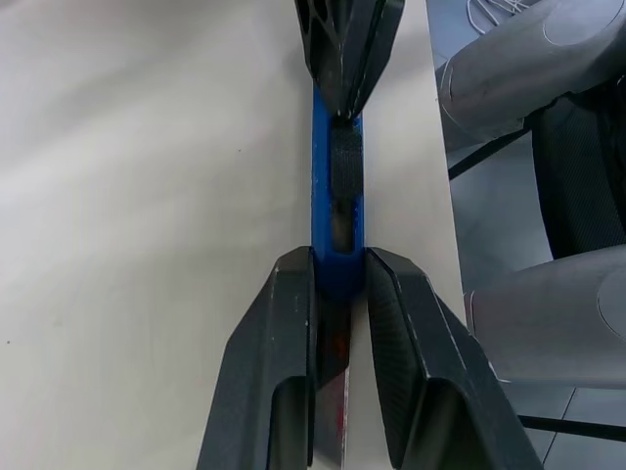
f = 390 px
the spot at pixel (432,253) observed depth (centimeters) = 11.8
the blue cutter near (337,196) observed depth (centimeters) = 9.5
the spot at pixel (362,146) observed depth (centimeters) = 10.0
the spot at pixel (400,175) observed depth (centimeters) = 12.7
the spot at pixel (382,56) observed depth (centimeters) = 9.1
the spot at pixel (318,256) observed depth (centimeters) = 9.5
